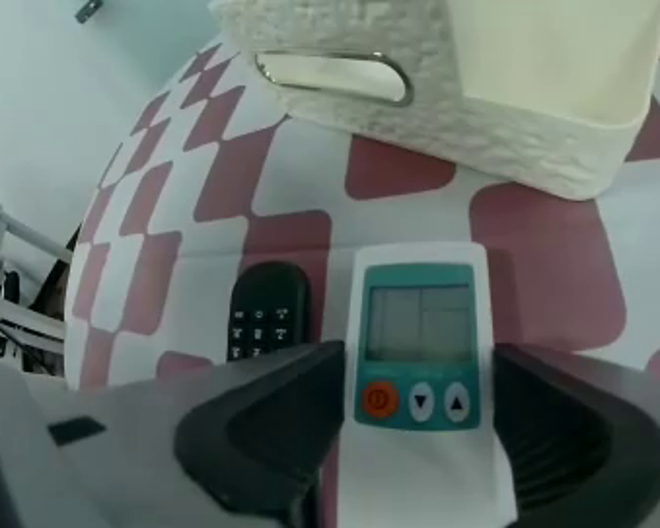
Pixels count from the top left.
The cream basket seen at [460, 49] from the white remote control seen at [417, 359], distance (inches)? around 4.6 in
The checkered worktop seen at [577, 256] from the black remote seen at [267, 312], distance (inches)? around 5.8 in
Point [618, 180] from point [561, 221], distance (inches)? around 1.6 in
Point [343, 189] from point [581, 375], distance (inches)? around 6.0 in
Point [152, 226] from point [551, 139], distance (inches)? around 12.5 in
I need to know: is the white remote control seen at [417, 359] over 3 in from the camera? yes
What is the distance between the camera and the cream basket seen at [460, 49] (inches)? around 3.0 in
